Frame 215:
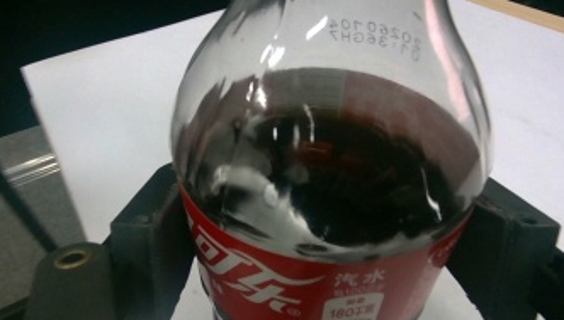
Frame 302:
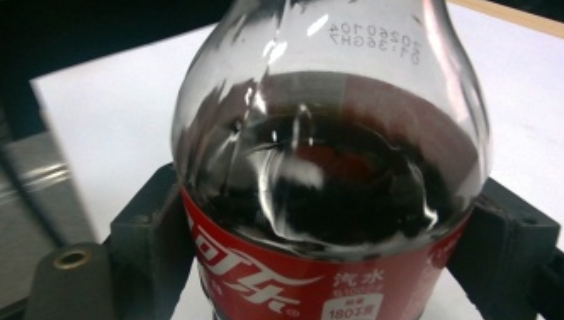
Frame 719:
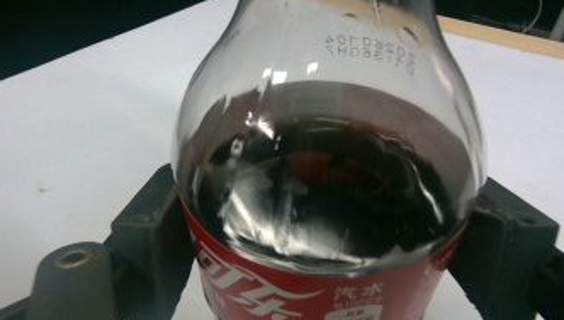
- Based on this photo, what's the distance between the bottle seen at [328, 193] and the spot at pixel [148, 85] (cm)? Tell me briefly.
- Around 33.9 centimetres, point to point.
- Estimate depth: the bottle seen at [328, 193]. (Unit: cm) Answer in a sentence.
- The camera is 6.1 centimetres from the bottle seen at [328, 193].
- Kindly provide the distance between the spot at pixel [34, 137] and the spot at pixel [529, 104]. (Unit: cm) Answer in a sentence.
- It comes to 41.8 centimetres.
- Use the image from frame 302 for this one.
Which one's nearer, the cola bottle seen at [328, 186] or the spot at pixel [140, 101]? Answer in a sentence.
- It's the cola bottle seen at [328, 186].
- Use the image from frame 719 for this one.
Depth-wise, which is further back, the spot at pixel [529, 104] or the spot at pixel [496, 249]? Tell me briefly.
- Looks like the spot at pixel [529, 104].
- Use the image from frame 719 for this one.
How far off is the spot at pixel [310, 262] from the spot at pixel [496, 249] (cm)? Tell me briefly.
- 4.0 centimetres or so.
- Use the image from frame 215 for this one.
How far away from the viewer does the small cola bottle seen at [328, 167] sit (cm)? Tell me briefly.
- Maybe 6.3 centimetres.
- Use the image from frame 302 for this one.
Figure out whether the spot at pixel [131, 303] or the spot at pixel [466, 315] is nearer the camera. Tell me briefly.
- Looks like the spot at pixel [131, 303].
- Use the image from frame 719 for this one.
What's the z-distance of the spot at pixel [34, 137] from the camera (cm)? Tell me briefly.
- Approximately 30.7 centimetres.
